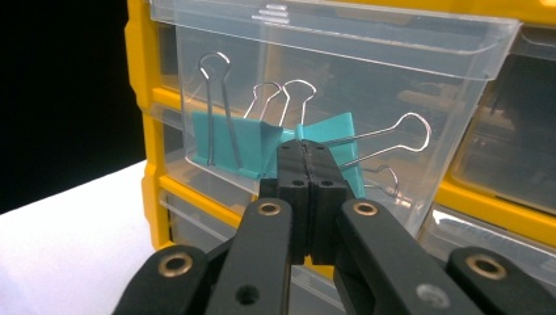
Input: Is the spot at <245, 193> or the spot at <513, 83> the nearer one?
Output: The spot at <513, 83>.
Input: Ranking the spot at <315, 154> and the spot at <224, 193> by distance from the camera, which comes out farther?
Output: The spot at <224, 193>.
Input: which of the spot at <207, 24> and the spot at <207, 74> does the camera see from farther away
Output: The spot at <207, 74>.
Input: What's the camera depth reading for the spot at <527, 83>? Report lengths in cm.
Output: ~12.8 cm.
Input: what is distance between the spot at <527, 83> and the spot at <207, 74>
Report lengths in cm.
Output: ~20.0 cm.
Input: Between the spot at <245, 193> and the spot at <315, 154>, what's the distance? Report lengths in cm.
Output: ~14.1 cm.
